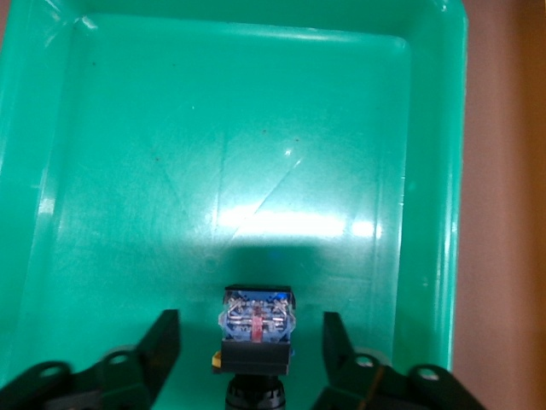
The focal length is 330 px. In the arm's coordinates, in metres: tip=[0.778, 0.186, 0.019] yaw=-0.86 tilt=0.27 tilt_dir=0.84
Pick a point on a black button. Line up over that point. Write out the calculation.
Black button: at (256, 330)
Going straight down, the gripper lands at: (253, 326)
Offset right in the image ≈ 0.002 m
Offset up in the image ≈ 0.001 m
Image right, in the arm's axes = (cos(yaw), sin(yaw)) = (cos(-0.86), sin(-0.86)) = (0.652, -0.758)
Image up, in the arm's axes = (-sin(yaw), cos(yaw)) = (0.758, 0.652)
Move = offset right × image right + offset up × image up = 0.002 × (0.652, -0.758) + 0.001 × (0.758, 0.652) = (0.002, -0.001) m
New position = tip + move = (0.778, 0.186) + (0.002, -0.001) = (0.780, 0.185) m
Distance to move = √(0.002² + (-0.001)²) = 0.002 m
Lined up before moving (within 0.02 m)? 0.002 < 0.02, so yes
